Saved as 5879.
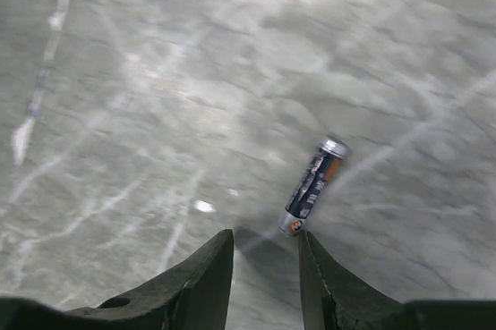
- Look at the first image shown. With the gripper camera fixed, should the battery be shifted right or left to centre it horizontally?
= left
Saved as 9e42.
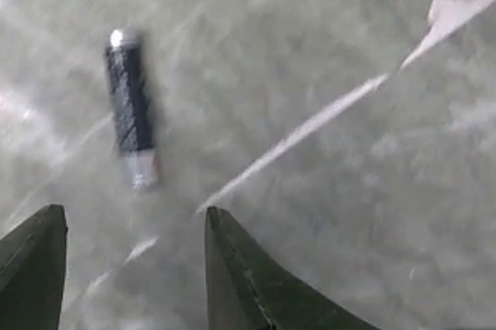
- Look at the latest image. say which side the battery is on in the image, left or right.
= left
